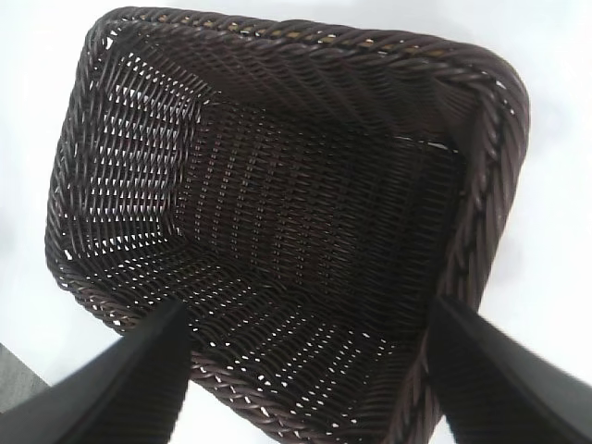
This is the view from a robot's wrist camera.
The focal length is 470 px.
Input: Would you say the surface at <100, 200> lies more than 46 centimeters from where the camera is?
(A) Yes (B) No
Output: (B) No
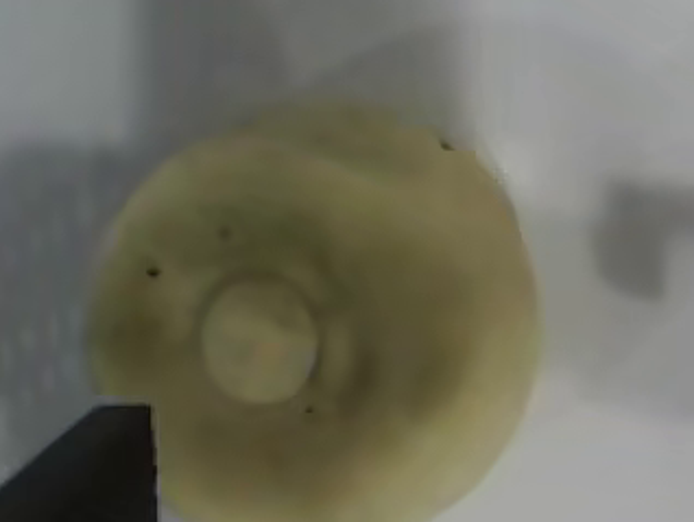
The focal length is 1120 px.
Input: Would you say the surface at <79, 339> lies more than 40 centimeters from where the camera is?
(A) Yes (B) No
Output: (B) No
